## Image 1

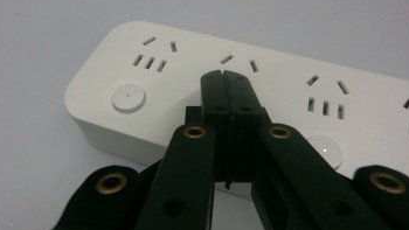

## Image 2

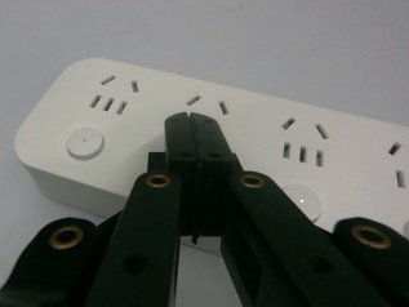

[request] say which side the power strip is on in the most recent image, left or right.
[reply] Right
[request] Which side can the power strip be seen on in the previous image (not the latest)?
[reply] Right
